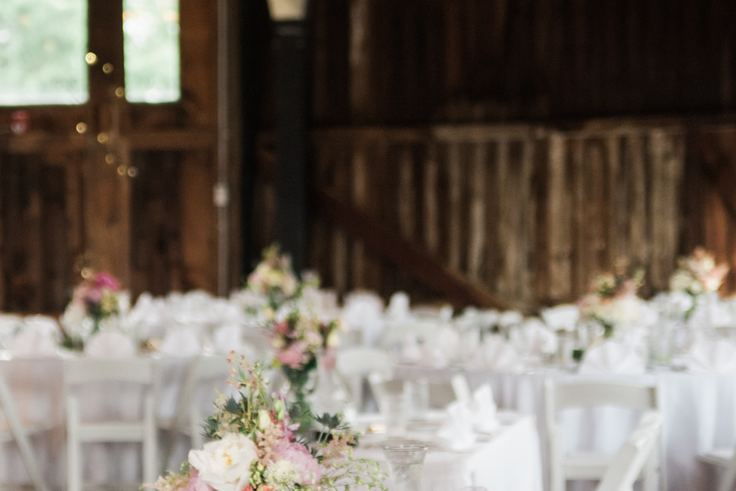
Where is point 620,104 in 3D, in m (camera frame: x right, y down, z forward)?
(2.32, -1.29, 13.25)

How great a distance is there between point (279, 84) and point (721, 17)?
159 inches

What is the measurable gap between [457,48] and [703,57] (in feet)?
7.30

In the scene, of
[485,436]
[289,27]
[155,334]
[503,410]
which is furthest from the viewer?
[289,27]

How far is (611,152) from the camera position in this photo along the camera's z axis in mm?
13204

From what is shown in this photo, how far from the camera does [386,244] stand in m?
13.4

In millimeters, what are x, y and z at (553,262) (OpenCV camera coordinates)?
(1726, 163, 13312)

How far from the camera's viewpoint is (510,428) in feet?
17.6

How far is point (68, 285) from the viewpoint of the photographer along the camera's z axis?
1377 cm

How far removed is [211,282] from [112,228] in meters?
3.32

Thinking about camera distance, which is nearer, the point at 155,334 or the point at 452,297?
the point at 155,334

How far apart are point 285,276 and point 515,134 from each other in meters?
4.83

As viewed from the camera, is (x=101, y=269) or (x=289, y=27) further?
(x=289, y=27)

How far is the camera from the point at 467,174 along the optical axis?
13372mm

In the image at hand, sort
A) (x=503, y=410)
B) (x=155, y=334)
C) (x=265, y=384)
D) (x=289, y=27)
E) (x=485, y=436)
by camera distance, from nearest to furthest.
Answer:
(x=265, y=384), (x=485, y=436), (x=503, y=410), (x=155, y=334), (x=289, y=27)

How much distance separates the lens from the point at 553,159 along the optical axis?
13.3m

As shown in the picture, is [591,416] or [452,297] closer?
[591,416]

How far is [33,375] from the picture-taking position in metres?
7.63

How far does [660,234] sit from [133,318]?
5540 millimetres

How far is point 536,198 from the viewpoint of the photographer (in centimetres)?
1330

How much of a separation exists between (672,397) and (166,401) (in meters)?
2.73

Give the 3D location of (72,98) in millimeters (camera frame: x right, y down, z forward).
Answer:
(-2909, -1449, 13770)

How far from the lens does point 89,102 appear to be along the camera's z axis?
10.1 metres
